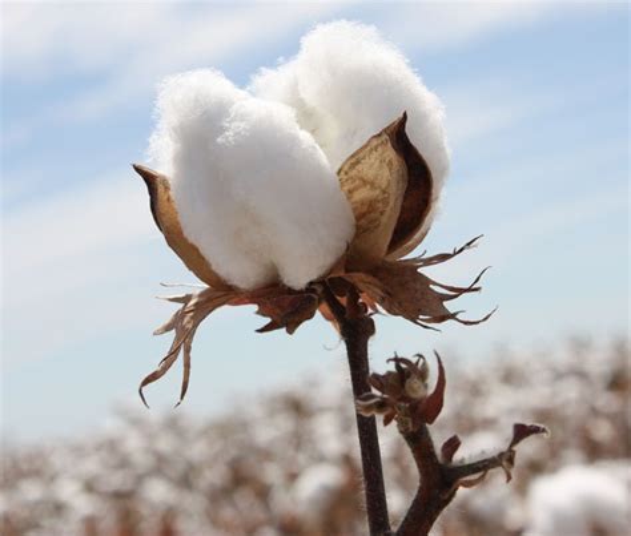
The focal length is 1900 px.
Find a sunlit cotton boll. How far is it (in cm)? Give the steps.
Position in the image: (248, 184)
Edge pixels: (168, 80), (320, 274)
Size in pixels = √((320 - 168)² + (274 - 80)²) = 246 px
Real size ≈ 5.1 cm
Distance from the camera = focal length × real size / size in pixels = 1900 × 5.1 / 246 = 39.4 cm
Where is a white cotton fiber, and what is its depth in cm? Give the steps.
Position in the image: (357, 93)
Edge pixels: (264, 69), (445, 141)
Size in pixels = √((445 - 264)² + (141 - 69)²) = 195 px
Real size ≈ 4.2 cm
Distance from the camera = focal length × real size / size in pixels = 1900 × 4.2 / 195 = 40.9 cm
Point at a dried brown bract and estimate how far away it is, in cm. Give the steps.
Position in the image: (362, 268)
Edge pixels: (168, 299), (477, 238)
Size in pixels = √((477 - 168)² + (299 - 238)²) = 315 px
Real size ≈ 6.6 cm
Distance from the camera = focal length × real size / size in pixels = 1900 × 6.6 / 315 = 39.8 cm
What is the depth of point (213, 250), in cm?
39.5
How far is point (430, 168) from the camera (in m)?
0.404
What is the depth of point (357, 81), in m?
0.407
